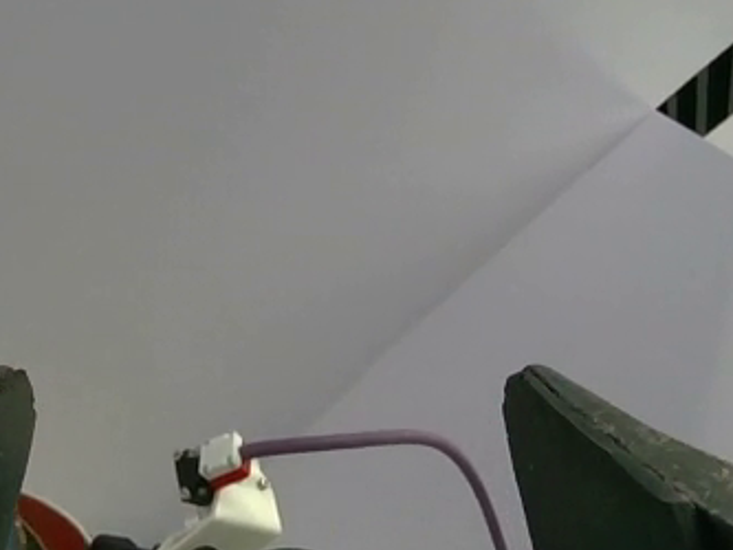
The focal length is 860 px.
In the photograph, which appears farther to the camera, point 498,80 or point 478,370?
point 478,370

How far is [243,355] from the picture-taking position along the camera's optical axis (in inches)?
38.31

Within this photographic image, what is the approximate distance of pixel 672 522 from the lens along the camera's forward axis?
8.6cm

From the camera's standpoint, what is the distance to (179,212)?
767 millimetres

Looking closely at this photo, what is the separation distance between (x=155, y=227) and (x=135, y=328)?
4.87 inches

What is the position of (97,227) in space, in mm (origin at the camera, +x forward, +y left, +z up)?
(720, 229, 40)

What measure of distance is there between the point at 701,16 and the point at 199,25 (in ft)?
2.352

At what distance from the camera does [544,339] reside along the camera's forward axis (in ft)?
3.575

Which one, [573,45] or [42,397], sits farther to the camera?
[573,45]

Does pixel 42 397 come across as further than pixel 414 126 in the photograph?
No

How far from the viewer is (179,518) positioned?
1.124 m

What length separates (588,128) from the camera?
3.636 ft

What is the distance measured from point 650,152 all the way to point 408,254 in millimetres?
356

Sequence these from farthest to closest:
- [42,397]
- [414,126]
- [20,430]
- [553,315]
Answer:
[553,315]
[414,126]
[42,397]
[20,430]

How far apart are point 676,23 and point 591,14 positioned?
18.1 cm

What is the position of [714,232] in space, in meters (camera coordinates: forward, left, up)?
(1.066, -0.416, 0.051)

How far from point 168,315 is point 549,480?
754mm

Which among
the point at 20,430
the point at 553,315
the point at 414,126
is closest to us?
the point at 20,430

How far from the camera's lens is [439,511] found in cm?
107.4

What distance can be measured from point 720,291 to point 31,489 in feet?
2.662

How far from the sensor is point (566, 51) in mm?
969

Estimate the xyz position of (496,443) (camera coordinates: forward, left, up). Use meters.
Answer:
(1.066, -0.157, -0.206)

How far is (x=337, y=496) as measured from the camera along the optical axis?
1122 millimetres
